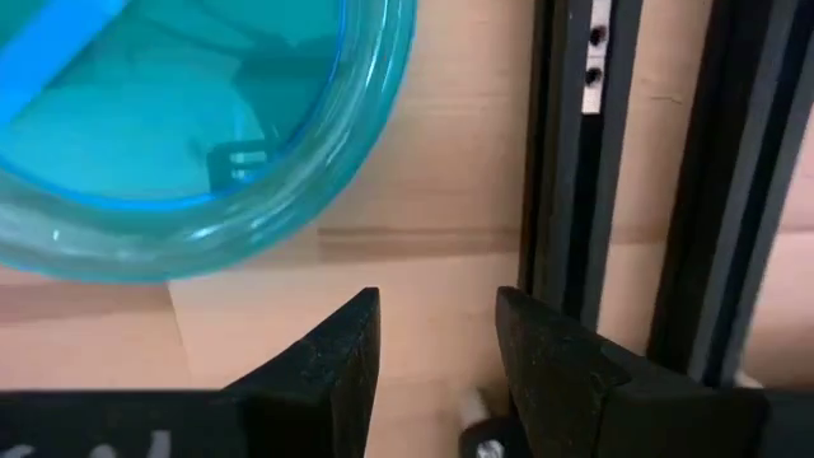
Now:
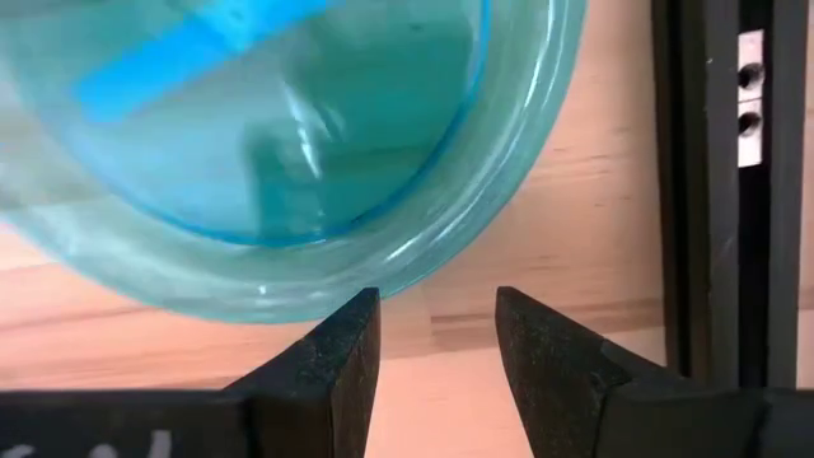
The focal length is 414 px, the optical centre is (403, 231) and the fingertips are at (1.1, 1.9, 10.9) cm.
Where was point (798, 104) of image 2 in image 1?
[628, 69]
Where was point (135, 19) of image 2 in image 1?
out of view
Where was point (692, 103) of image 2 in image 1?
[556, 53]
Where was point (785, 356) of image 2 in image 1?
[596, 285]
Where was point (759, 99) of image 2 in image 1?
[603, 58]
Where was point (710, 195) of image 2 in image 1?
[559, 135]
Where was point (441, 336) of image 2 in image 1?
[328, 249]
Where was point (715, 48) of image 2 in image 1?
[574, 7]
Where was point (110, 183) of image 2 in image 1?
out of view
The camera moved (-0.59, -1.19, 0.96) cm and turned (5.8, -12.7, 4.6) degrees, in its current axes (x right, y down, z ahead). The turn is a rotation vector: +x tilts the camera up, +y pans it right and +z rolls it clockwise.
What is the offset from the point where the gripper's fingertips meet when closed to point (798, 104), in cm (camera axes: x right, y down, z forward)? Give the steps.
In image 1: (628, 69)
Lens distortion: small
Corrected for the turn = (628, 69) rotated by (-5.8, 12.7, -4.6) degrees = (738, 71)
Parallax in x = 738 - 798 = -60 px
Pixels from centre = 738 - 403 = 335 px
Depth = (focal length * move right - pixels from centre * move ahead) / parallax = (414 * (-0.59) - 335 * 0.96) / (-60) = (-244.26 - 321.6) / (-60) = -565.86 / (-60) = 9.4 cm
Right of the camera = (x - centre x) * depth / focal length = (798 - 403) * 9.4 / 414 = 9.0 cm
Down from the camera = (y - centre y) * depth / focal length = (104 - 231) * 9.4 / 414 = -2.9 cm
Offset = (right, down, depth) - fingertips = (9.0, -2.9, 9.4) - (1.1, 1.9, 10.9) = (7.9, -4.8, -1.5) cm
If I closed now, would that point be between the fingertips? no
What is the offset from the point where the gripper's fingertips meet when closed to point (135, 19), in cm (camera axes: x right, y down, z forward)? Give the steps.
In image 1: out of view, so can't triangulate
Depth ≈ 11.5 cm
Right of the camera ≈ -7.6 cm
Down from the camera ≈ -6.0 cm
Offset = (right, down, depth) - fingertips = (-7.6, -6.0, 11.5) - (1.1, 1.9, 10.9) = (-8.7, -7.9, 0.6) cm
If I closed now, would that point be between the fingertips? no
